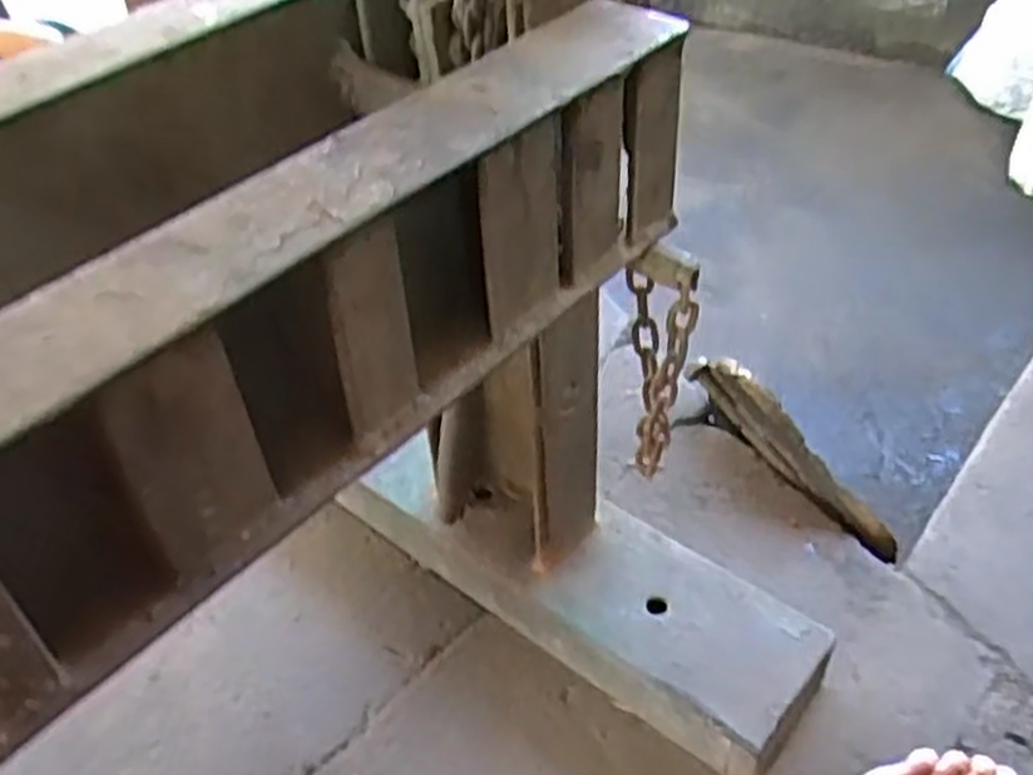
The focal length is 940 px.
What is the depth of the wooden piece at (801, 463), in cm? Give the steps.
Edge pixels: (698, 358), (897, 557)
Real size ≈ 27.9 cm
Apparent size = √((897 − 698)² + (557 − 358)²) = 281 px
Distance = focal length × real size / apparent size = 940 × 27.9 / 281 = 93.3 cm
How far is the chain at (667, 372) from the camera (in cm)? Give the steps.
Edge pixels: (646, 277), (656, 473)
Real size ≈ 12.8 cm
Apparent size = √((656 − 646)² + (473 − 277)²) = 196 px
Distance = focal length × real size / apparent size = 940 × 12.8 / 196 = 61.4 cm
